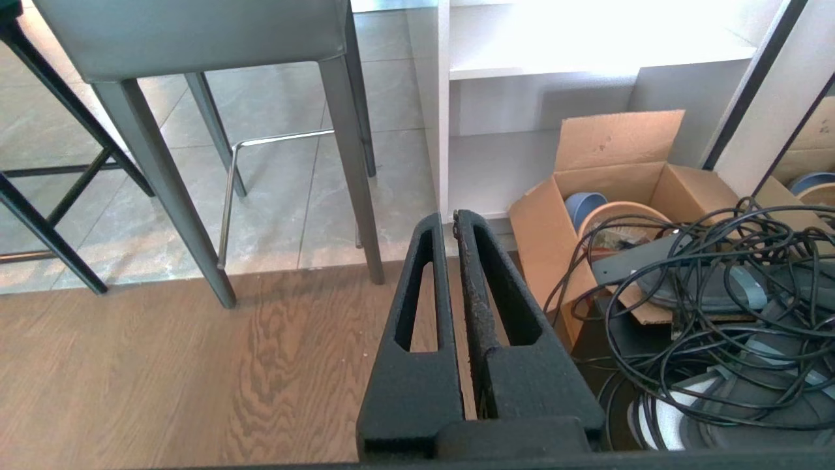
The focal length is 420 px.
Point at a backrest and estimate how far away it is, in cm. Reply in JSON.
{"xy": [126, 38], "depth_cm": 55.9}
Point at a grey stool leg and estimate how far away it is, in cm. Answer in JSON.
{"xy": [120, 95], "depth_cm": 61.7}
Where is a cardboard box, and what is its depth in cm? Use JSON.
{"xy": [616, 145], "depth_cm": 82.6}
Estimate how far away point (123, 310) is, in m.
0.96
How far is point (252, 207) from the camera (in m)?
1.19
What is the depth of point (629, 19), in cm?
81.5
